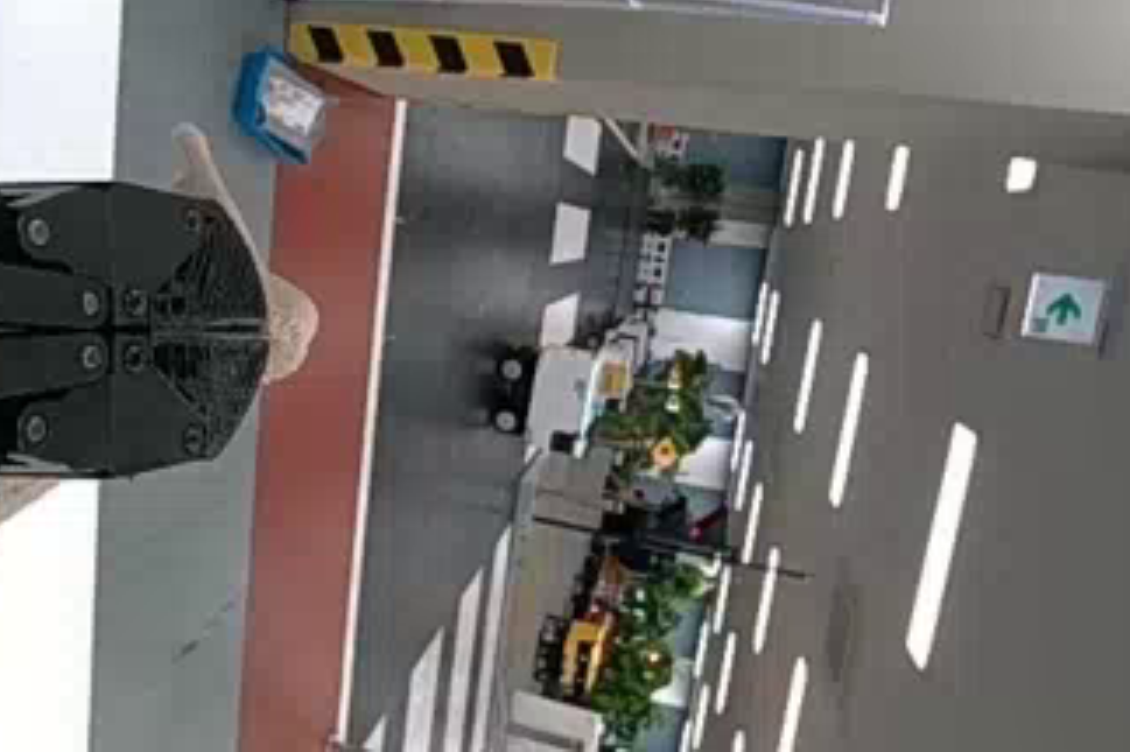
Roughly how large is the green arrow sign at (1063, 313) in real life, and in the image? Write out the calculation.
Physical size ≈ 22.0 cm
Edges: (1060, 342), (1068, 279)
Apparent size = √((1068 − 1060)² + (342 − 279)²) = 64 px
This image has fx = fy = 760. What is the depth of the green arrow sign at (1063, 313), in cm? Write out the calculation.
Distance from the camera = focal length × physical size ÷ apparent size = 760 × 22.0 ÷ 64 = 261.2 cm
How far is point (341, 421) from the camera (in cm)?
298.0
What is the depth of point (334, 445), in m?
2.94
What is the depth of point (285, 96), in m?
2.06
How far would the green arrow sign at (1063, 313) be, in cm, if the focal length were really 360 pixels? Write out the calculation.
Distance from the camera = focal length × physical size ÷ apparent size = 360 × 22.0 ÷ 64 = 123.8 cm
